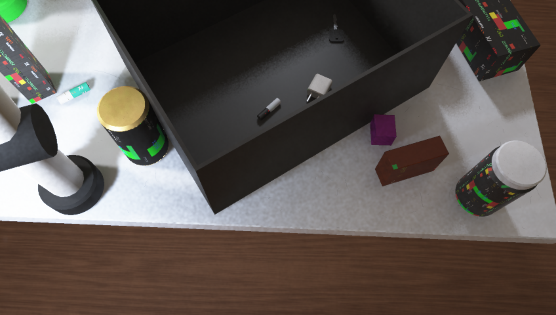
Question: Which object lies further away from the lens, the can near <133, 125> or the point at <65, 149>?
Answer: The point at <65, 149>.

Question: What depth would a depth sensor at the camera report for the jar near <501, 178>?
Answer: Around 0.521 m.

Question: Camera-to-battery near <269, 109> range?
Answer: Around 0.677 m.

